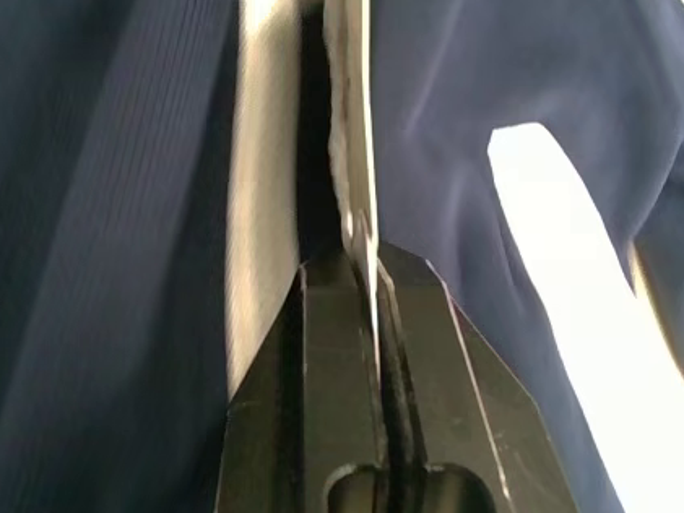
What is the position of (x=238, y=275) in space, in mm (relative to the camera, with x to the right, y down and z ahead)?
(-16, 3, 99)

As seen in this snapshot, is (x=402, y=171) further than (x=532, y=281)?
No

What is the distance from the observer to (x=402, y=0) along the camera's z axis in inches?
5.04

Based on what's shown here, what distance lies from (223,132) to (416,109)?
47 mm

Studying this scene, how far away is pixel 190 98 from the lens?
3.66 inches

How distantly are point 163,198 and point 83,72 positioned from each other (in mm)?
22

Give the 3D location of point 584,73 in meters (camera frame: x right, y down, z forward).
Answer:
(0.070, -0.053, 0.185)

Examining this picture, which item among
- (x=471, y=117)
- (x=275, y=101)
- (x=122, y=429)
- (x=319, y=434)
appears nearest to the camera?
(x=319, y=434)

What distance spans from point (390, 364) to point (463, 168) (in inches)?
3.60

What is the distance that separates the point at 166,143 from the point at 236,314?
0.091ft

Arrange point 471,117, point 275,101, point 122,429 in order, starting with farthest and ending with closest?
1. point 471,117
2. point 275,101
3. point 122,429

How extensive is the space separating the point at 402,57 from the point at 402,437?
0.085 m

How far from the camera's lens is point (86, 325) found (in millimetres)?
81

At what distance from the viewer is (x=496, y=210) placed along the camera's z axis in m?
0.158

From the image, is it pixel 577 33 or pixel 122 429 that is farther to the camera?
pixel 577 33

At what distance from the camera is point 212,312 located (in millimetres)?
95

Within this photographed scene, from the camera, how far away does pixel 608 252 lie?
0.605 ft

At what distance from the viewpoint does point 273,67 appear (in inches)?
4.23

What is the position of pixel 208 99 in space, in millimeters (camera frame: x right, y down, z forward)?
(-21, -24, 97)

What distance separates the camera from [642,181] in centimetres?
19.6

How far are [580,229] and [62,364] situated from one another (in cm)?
14.3

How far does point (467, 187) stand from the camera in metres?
0.150

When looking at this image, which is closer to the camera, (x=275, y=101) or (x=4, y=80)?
(x=4, y=80)
